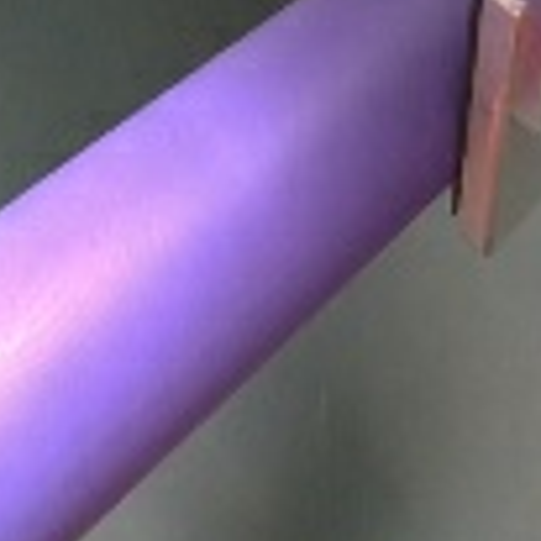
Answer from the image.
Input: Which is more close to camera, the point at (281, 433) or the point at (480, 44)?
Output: the point at (480, 44)
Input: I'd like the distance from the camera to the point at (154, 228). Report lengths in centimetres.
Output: 12.4 centimeters
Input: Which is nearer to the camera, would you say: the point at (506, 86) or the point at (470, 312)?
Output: the point at (506, 86)
